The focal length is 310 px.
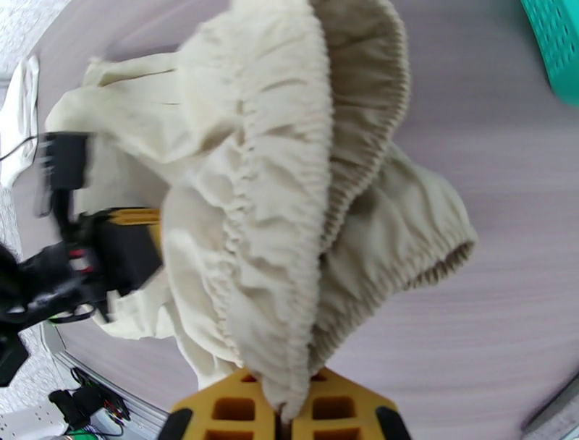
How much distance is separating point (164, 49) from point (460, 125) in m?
0.264

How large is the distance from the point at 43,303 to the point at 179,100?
0.701ft

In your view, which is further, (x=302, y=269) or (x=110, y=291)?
(x=110, y=291)

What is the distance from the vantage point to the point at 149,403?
1.277 feet

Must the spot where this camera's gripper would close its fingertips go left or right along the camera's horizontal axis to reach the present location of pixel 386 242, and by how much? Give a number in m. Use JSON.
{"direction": "right", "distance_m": 0.022}

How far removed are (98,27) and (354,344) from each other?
18.77 inches

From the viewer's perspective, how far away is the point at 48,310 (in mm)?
184

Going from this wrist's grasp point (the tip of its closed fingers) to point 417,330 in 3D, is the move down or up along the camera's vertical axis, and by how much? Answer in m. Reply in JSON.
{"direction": "down", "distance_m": 0.033}

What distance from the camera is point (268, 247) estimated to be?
0.224 feet

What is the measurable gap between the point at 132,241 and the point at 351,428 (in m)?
0.207

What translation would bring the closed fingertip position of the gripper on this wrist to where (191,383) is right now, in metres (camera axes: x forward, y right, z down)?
(0.232, -0.123, 0.149)

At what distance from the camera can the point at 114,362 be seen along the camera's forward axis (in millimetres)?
398

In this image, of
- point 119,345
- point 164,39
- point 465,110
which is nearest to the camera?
point 465,110

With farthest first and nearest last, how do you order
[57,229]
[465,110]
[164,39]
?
[164,39], [57,229], [465,110]

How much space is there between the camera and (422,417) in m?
0.219

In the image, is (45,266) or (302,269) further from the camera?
(45,266)

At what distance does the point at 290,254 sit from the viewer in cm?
6.5

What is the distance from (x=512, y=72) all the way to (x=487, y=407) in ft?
0.928

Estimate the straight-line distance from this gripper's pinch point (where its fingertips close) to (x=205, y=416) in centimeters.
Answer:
3.9

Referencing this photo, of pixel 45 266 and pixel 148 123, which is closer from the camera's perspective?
pixel 45 266

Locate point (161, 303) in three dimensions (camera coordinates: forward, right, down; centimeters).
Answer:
(27.3, -12.6, 7.9)

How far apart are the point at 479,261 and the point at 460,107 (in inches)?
4.18

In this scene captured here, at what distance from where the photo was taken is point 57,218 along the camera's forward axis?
7.23 inches

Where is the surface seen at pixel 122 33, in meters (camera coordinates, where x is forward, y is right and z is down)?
(0.256, -0.193, -0.220)

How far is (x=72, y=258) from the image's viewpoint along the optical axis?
6.92 inches

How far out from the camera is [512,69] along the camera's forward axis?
0.141 m

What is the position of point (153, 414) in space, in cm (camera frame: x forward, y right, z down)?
(39.6, -23.0, 32.4)
